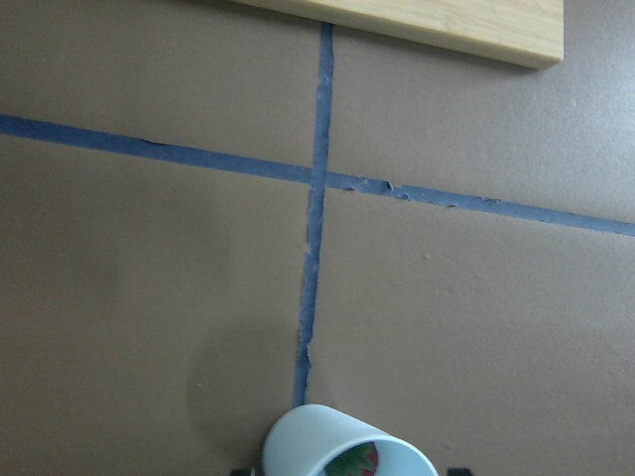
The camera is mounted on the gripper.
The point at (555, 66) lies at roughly 35.0 centimeters from the camera.
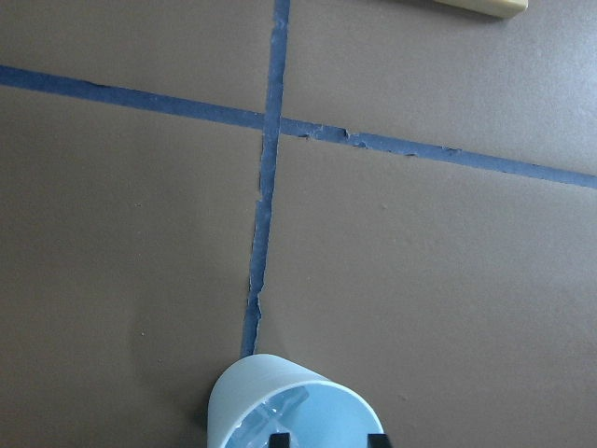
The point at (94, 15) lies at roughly 22.9 centimeters from the camera.
